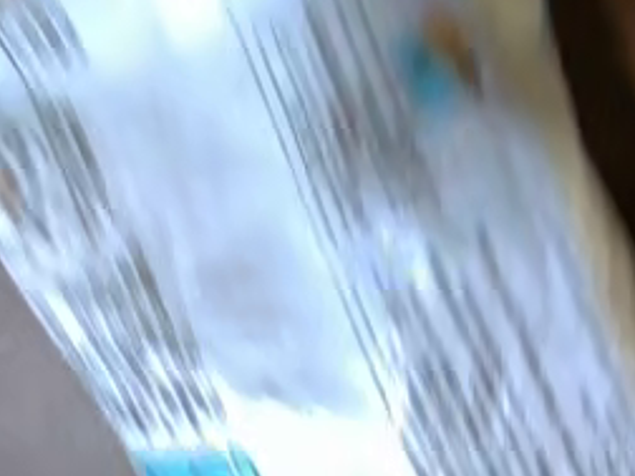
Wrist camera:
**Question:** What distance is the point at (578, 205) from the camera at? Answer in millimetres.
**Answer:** 175 millimeters

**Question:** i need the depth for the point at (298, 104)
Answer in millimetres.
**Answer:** 164 millimeters

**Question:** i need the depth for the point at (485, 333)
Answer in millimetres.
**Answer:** 181 millimeters

